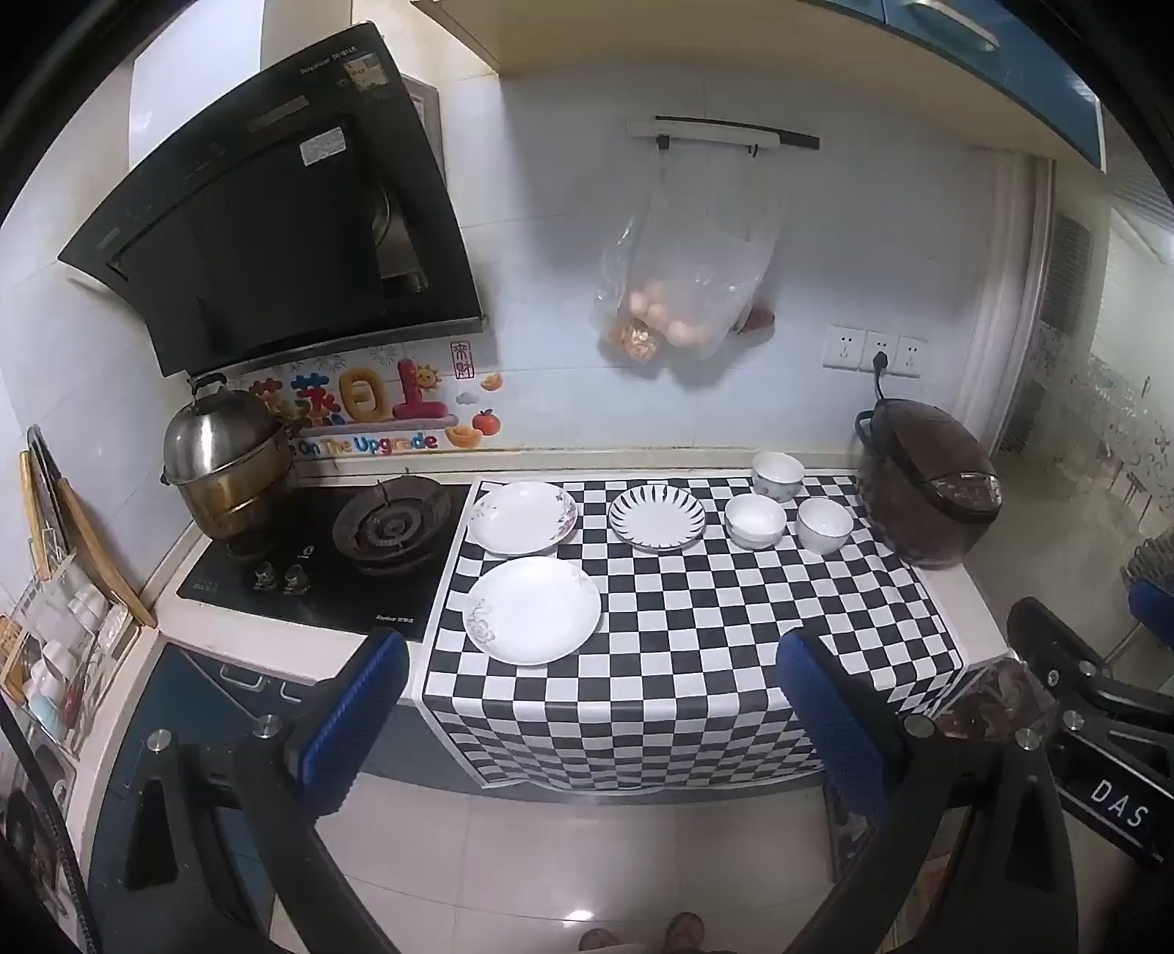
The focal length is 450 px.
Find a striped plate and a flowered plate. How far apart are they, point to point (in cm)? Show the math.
Striped plate: pixel (657, 518), depth ≈ 84.6 cm
Flowered plate: pixel (522, 518), depth ≈ 87.0 cm
Gap across the image ≈ 25.9 cm
Depth gap = 87.0 - 84.6 = 2.4 cm
Straight-line distance = √(gap across the image² + depth gap²) = √(25.9² + 2.4²) = 26.0 cm
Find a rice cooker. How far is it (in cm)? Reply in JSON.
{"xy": [928, 492], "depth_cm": 59.1}
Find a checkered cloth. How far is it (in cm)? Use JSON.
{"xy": [697, 646], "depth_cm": 62.4}
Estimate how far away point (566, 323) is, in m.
0.804
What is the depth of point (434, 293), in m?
0.675
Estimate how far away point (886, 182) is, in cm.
55.0
